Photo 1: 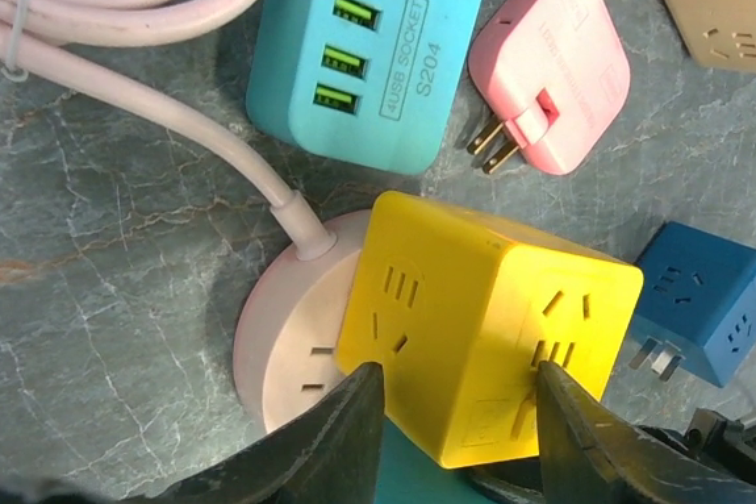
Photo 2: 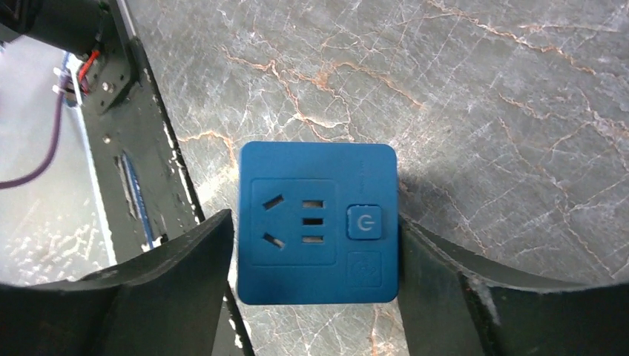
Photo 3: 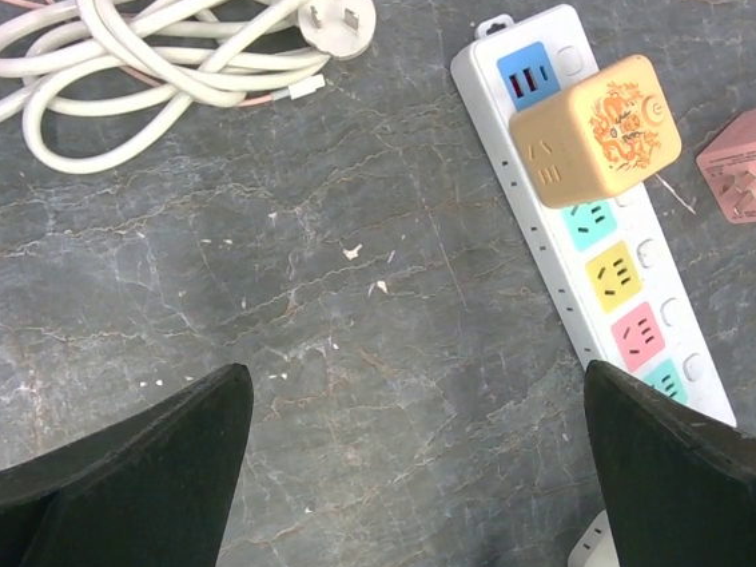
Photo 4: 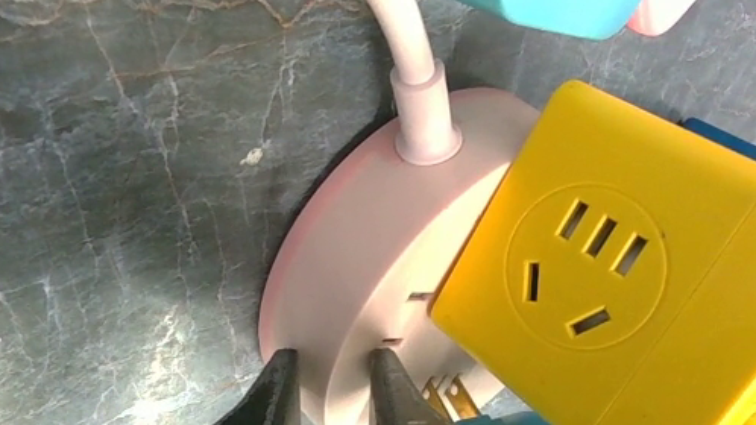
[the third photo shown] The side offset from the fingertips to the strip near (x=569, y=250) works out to 3 in right.
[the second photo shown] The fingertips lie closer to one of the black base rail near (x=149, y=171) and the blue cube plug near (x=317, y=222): the blue cube plug.
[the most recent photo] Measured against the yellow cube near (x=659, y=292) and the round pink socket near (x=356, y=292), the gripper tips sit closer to the round pink socket.
